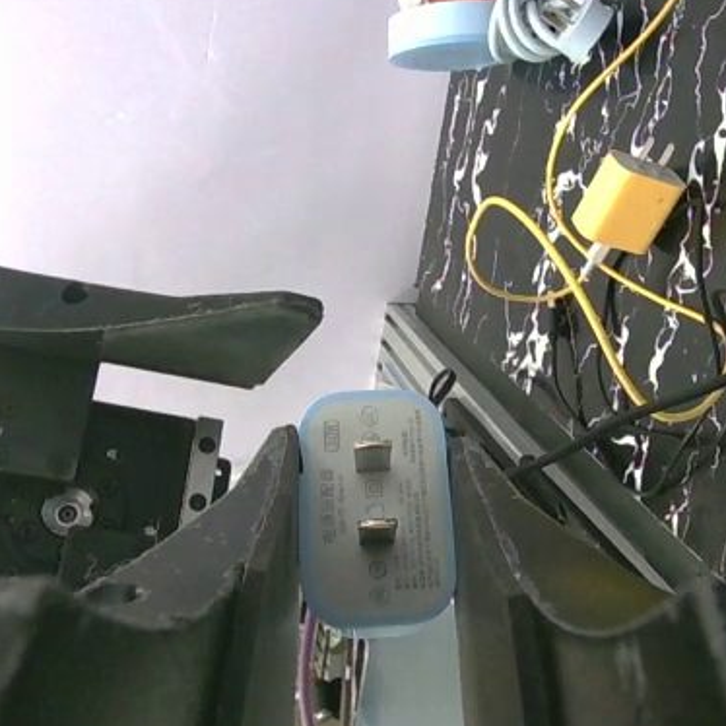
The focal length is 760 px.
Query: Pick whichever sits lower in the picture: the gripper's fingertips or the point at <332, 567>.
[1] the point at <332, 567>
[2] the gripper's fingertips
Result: 1
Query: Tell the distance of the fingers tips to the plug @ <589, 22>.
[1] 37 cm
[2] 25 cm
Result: 1
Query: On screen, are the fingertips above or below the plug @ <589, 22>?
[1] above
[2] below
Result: 2
